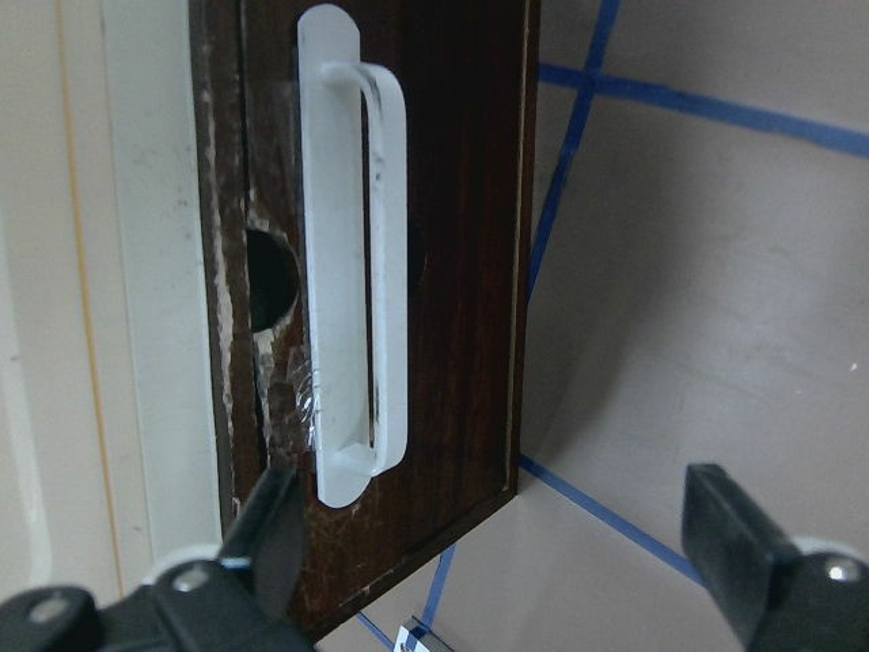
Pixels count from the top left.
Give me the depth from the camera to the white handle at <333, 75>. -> 228 mm
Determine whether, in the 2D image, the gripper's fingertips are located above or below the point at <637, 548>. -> above
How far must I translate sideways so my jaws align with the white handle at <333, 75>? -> 54 mm to the left
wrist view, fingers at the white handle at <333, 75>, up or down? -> up
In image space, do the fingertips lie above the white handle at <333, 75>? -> no
